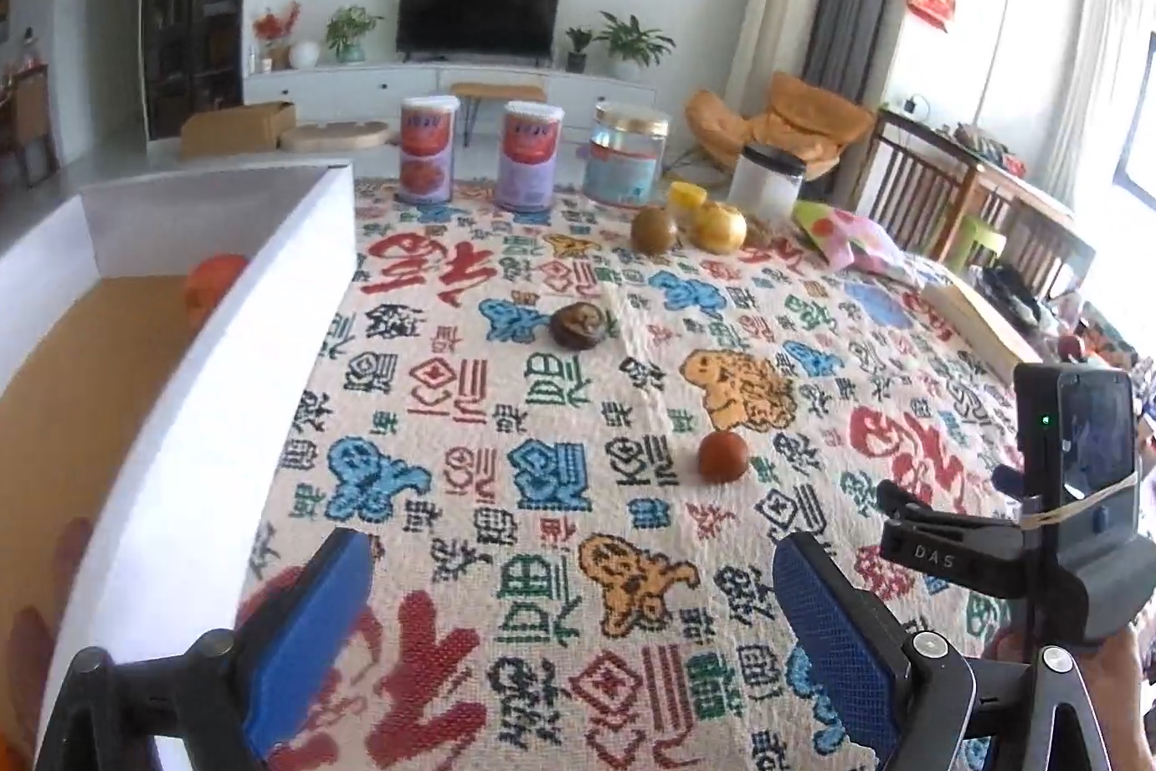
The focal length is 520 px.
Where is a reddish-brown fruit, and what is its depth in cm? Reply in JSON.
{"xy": [722, 456], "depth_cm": 28.8}
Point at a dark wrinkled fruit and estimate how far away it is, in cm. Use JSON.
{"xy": [582, 325], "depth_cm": 36.5}
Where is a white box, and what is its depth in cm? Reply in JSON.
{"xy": [182, 413], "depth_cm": 15.7}
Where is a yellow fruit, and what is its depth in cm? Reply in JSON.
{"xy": [720, 225], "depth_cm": 52.7}
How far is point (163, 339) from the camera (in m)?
0.309
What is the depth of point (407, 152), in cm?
50.1
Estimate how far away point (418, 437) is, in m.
0.294
